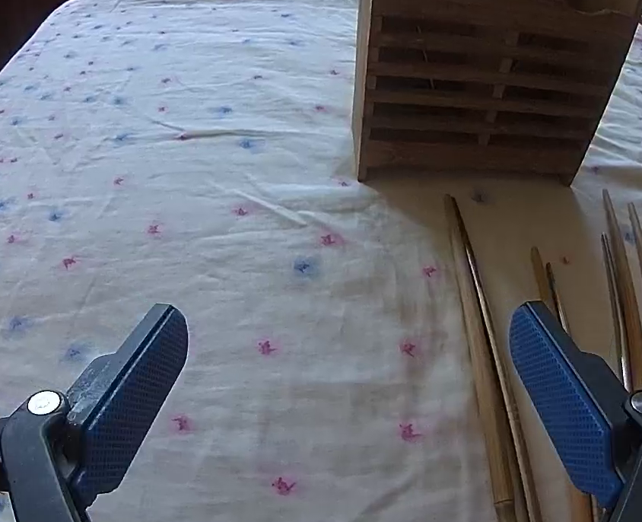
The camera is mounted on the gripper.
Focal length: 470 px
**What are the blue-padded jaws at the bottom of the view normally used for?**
Gripping and picking things up

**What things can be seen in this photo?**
Patterned cloth, slatted wooden object, long thin sticks, blue-padded gripper jaws

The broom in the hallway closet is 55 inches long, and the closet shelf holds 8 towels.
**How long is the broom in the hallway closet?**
The broom in the hallway closet is 55 inches long.

**At what distance from the camera does the surface at <350, 499> appear, in millimetres? Number only.**
151

**How far does the cloth-covered table seen at <185, 154> lie from the point of view of this shot, in millimetres? Number only.**
265

**Distance, the slatted wooden utensil holder seen at <487, 69> to the cloth-covered table seen at <185, 154>, in millimetres? Number only.**
176

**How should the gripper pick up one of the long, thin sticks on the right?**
Close the jaws gently around the middle of a single stick and lift it slowly so the others aren't disturbed.

**Can you tell how far the slatted wooden utensil holder seen at <487, 69> is from the camera, in millimetres? Number only.**
208

